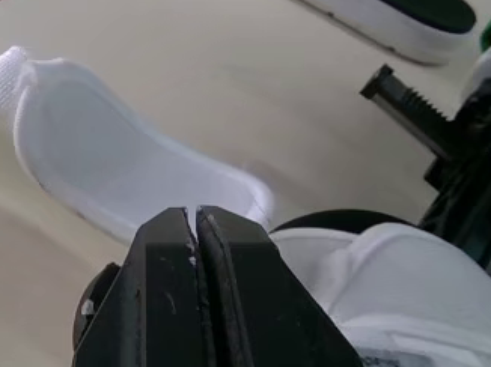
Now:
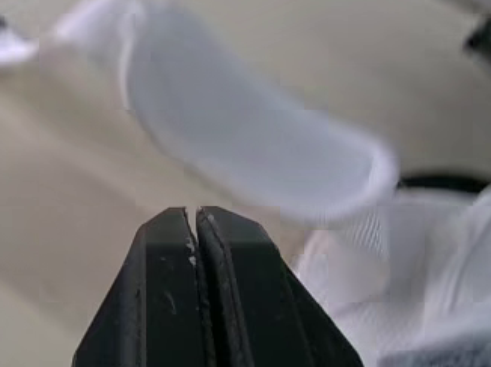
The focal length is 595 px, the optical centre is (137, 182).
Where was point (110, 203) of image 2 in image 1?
[28, 239]
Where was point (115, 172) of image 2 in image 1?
[35, 209]
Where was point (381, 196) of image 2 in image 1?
hidden
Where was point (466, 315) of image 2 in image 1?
hidden
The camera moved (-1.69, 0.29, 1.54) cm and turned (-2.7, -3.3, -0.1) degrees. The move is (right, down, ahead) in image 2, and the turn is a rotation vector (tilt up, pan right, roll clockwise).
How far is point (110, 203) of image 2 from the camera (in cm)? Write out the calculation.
Same point in image 1: (28, 239)
Lens distortion: small
Corrected for the turn = (28, 239) rotated by (2.7, 3.3, 0.1) degrees = (63, 210)
Shift in x = 63 - 110 = -47 px
Pixels from centre = 63 - 137 = -74 px
Depth = (focal length × move right - pixels from centre × move ahead) / shift = (595 × (-1.69) - (-74) × 1.54) / (-47) = (-1005.55 - (-113.96)) / (-47) = -891.59 / (-47) = 19.0 cm
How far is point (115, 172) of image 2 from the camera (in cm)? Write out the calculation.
Same point in image 1: (35, 209)
Lens distortion: small
Corrected for the turn = (35, 209) rotated by (2.7, 3.3, 0.1) degrees = (70, 181)
Shift in x = 70 - 115 = -45 px
Pixels from centre = 70 - 137 = -67 px
Depth = (focal length × move right - pixels from centre × move ahead) / shift = (595 × (-1.69) - (-67) × 1.54) / (-45) = (-1005.55 - (-103.18)) / (-45) = -902.37 / (-45) = 20.1 cm
